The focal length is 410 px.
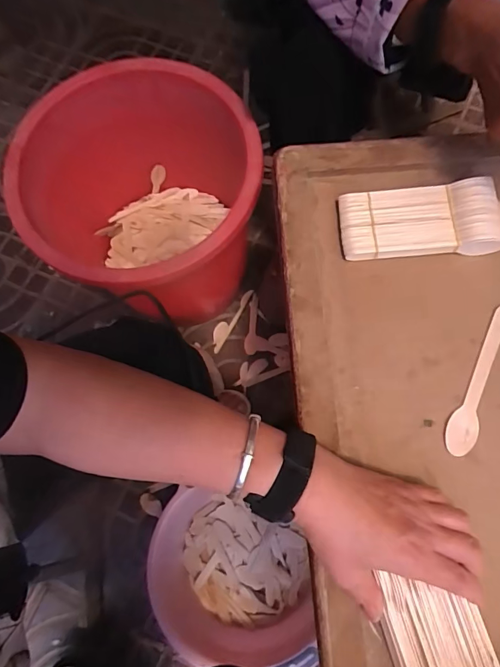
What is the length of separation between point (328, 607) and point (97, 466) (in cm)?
21.7

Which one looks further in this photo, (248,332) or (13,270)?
(13,270)

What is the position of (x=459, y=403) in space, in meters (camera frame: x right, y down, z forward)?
(0.197, 0.066, 0.379)

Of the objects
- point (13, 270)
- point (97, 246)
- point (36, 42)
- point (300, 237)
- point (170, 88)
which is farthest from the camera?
point (36, 42)

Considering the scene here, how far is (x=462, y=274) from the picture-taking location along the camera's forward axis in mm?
419

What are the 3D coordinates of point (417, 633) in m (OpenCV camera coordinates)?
(0.132, 0.236, 0.308)

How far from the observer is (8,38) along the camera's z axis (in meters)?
1.272

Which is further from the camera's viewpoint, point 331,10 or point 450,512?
point 331,10

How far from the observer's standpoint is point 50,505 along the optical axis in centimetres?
77.8

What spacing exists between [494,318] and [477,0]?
0.907 ft

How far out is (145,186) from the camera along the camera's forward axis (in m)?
0.950

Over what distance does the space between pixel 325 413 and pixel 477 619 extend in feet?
0.653

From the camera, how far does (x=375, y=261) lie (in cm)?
42.6

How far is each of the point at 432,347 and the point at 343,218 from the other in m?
0.159

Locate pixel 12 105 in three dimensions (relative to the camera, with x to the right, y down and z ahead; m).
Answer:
(-0.689, -0.658, 1.272)

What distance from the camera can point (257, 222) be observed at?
100.4cm

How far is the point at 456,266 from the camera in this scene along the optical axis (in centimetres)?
42.2

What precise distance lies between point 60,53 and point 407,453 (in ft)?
4.977

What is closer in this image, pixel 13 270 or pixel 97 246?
pixel 97 246

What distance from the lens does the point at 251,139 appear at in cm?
61.9

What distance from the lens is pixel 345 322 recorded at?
1.313 feet

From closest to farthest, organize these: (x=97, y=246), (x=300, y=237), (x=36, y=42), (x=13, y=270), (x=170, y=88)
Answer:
(x=300, y=237)
(x=170, y=88)
(x=97, y=246)
(x=13, y=270)
(x=36, y=42)

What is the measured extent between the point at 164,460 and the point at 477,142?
0.456 meters
